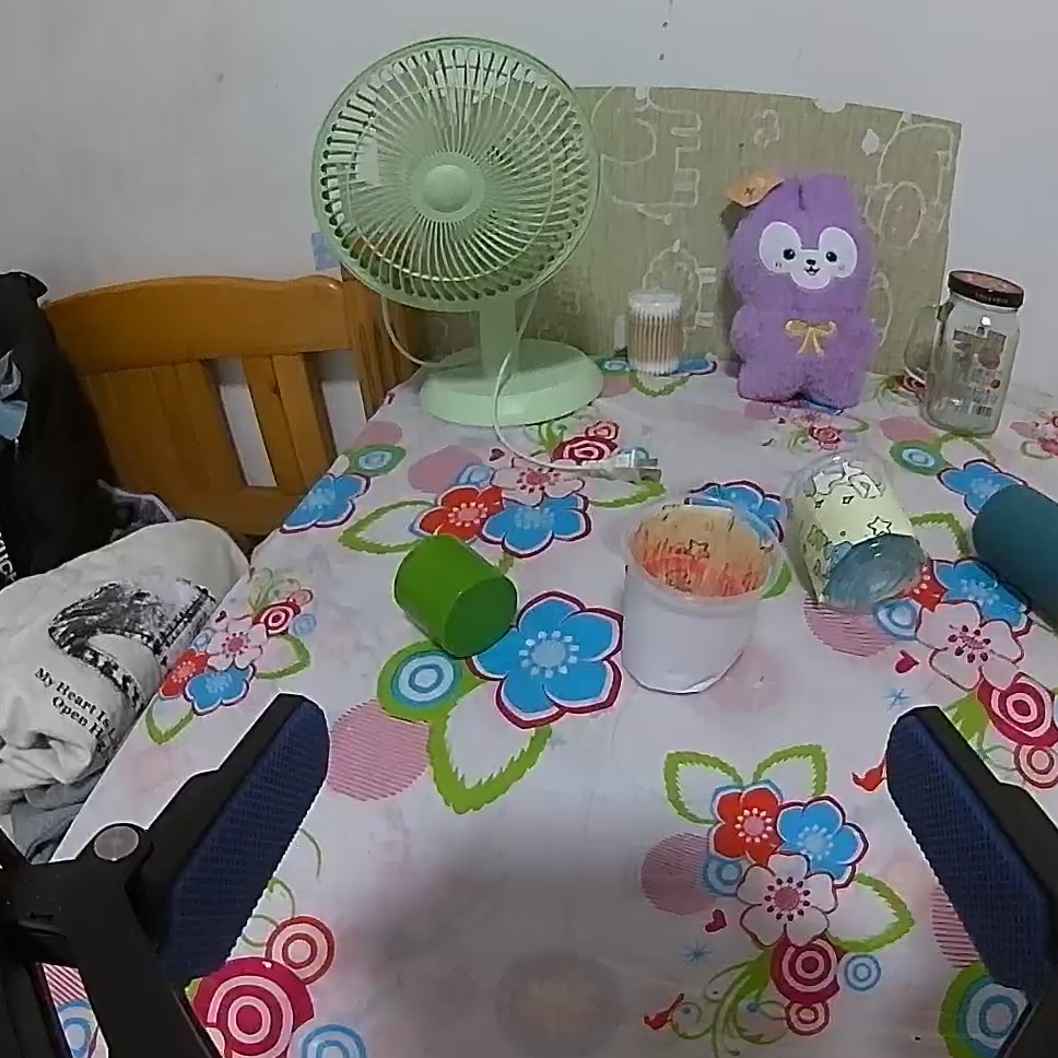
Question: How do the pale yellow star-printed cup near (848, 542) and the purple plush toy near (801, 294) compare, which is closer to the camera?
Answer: Out of the pale yellow star-printed cup near (848, 542) and the purple plush toy near (801, 294), closest to the camera is the pale yellow star-printed cup.

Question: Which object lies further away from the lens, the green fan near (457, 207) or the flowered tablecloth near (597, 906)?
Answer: Out of the green fan near (457, 207) and the flowered tablecloth near (597, 906), the one further from the camera is the green fan.

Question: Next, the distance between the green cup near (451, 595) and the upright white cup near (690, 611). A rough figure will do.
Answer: The direct distance between the green cup near (451, 595) and the upright white cup near (690, 611) works out to 12 cm.

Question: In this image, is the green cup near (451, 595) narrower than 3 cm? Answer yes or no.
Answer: no

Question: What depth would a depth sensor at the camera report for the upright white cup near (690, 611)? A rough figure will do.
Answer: The camera sees the upright white cup near (690, 611) at a depth of 29 cm.

